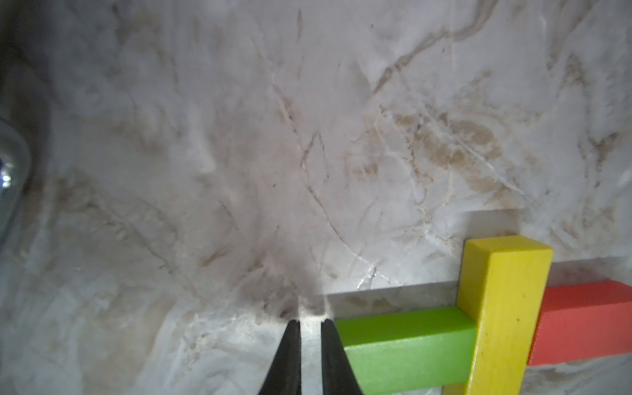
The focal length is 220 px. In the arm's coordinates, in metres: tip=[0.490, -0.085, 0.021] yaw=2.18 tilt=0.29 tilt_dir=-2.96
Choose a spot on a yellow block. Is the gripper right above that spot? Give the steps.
Yellow block: at (505, 268)
Going straight down, the gripper lands at: (310, 320)
Gap right in the picture ≈ 0.078 m
Gap up in the picture ≈ 0.026 m
Picture right, in the arm's axes = (cos(yaw), sin(yaw)) = (cos(2.18), sin(2.18)) = (-0.572, 0.820)
Picture up, in the arm's axes = (-sin(yaw), cos(yaw)) = (-0.820, -0.572)
Move = gap right × picture right + gap up × picture up = 0.078 × (-0.572, 0.820) + 0.026 × (-0.820, -0.572) = (-0.066, 0.049) m
Goal = tip + move = (0.490, -0.085) + (-0.066, 0.049) = (0.424, -0.036) m
Distance to move = √((-0.066)² + 0.049²) = 0.082 m
Lined up (within 0.02 m)? 0.082 ≥ 0.02, so no
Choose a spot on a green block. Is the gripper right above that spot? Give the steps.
Green block: at (409, 351)
Going straight down, the gripper lands at: (310, 320)
Gap right in the picture ≈ 0.040 m
Gap up in the picture ≈ -0.007 m
Picture right, in the arm's axes = (cos(yaw), sin(yaw)) = (cos(2.18), sin(2.18)) = (-0.572, 0.820)
Picture up, in the arm's axes = (-sin(yaw), cos(yaw)) = (-0.820, -0.572)
Move = gap right × picture right + gap up × picture up = 0.040 × (-0.572, 0.820) + (-0.007) × (-0.820, -0.572) = (-0.017, 0.037) m
Goal = tip + move = (0.490, -0.085) + (-0.017, 0.037) = (0.473, -0.048) m
Distance to move = √((-0.017)² + 0.037²) = 0.041 m
Lined up (within 0.02 m)? 0.041 ≥ 0.02, so no
